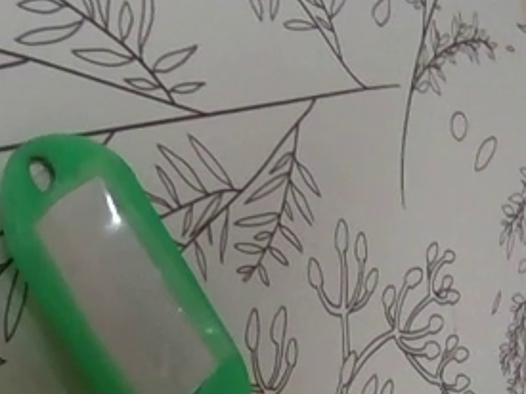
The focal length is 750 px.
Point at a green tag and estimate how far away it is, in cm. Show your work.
Location: (104, 270)
Endpoints: (66, 346), (191, 271)
Apparent size = √((191 - 66)² + (346 - 271)²) = 146 px
Actual size ≈ 1.7 cm
Distance from the camera = focal length × actual size / apparent size = 750 × 1.7 / 146 = 8.7 cm
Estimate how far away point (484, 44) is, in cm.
15.8
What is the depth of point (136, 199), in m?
0.087
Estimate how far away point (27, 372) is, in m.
0.085
